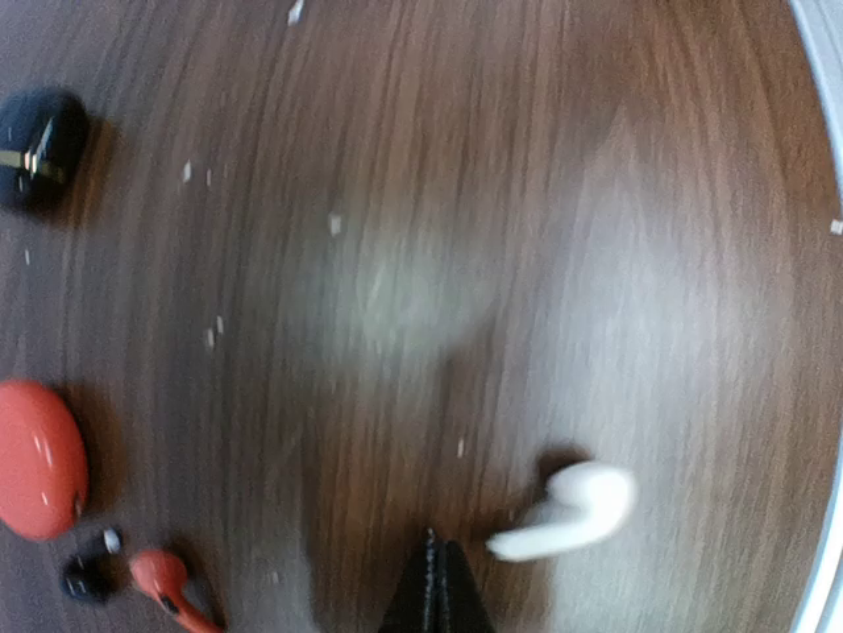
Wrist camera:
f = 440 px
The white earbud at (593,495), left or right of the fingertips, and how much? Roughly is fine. right by 3 cm
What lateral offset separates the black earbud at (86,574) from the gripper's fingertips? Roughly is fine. left by 11 cm
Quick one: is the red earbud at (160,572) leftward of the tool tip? yep
